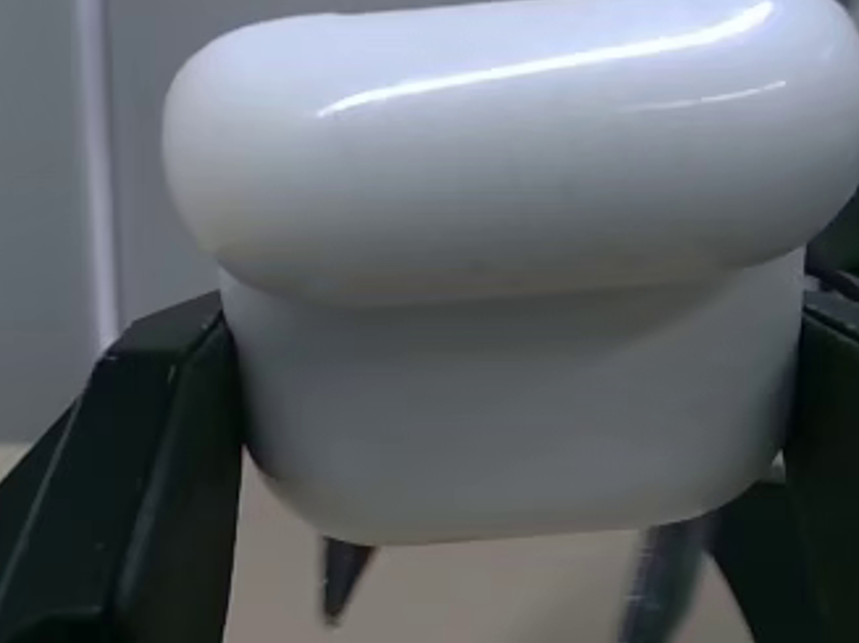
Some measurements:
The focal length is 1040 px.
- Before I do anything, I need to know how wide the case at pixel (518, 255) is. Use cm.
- around 4.7 cm
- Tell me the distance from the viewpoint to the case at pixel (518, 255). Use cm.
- around 7.4 cm
